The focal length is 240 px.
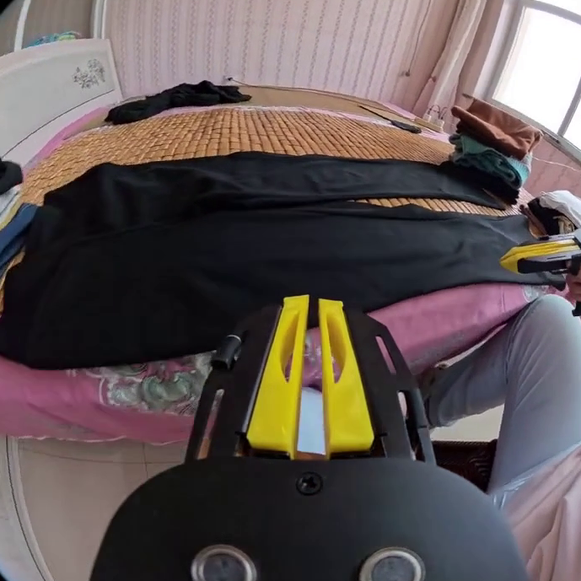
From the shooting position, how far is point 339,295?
301mm

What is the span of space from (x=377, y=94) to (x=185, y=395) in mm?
3145

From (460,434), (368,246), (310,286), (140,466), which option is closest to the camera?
(310,286)

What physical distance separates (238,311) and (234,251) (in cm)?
9.0

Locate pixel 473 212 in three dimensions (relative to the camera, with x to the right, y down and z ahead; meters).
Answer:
(0.529, -0.235, 0.542)

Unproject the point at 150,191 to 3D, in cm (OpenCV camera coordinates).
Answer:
(-25.9, -17.8, 37.5)

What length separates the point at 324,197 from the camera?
1.432 ft

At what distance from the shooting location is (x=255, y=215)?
1.211 feet

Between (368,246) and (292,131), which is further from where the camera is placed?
(292,131)

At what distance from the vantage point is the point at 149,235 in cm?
32.5

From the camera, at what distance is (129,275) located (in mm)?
284

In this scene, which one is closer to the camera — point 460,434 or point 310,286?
point 310,286

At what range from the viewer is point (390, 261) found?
355 mm

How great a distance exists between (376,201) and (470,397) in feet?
2.087

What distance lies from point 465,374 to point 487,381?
8.8 cm

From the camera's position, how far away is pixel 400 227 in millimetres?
417

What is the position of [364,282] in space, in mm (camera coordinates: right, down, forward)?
(105, -11, 324)

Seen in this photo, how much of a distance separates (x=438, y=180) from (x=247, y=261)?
697 millimetres

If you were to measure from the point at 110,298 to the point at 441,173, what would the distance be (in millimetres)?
984

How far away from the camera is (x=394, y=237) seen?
1.291ft

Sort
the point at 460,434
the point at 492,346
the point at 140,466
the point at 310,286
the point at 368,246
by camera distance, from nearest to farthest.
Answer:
the point at 310,286, the point at 368,246, the point at 492,346, the point at 140,466, the point at 460,434

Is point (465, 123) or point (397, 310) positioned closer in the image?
point (397, 310)

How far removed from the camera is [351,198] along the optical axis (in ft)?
1.515
